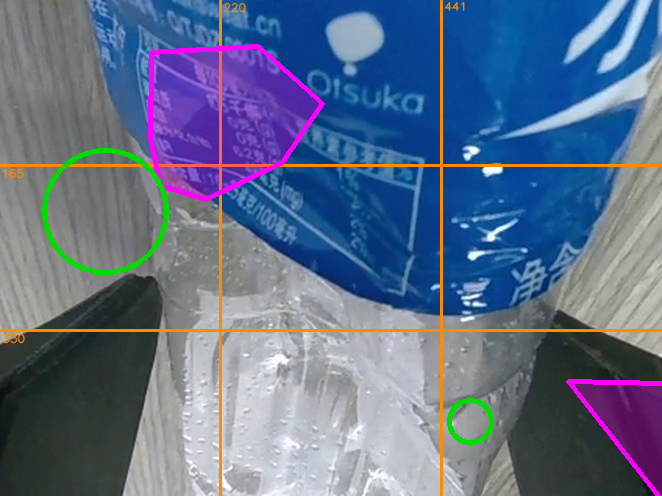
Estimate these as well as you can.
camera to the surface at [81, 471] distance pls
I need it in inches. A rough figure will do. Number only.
4

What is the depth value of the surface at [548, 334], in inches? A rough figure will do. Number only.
4

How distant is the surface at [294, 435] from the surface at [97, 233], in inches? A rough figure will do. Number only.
3

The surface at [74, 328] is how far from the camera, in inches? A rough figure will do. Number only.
4

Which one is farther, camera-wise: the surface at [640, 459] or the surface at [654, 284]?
surface at [654, 284]

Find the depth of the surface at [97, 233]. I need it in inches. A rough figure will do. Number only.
6

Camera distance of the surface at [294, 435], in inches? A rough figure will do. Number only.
5

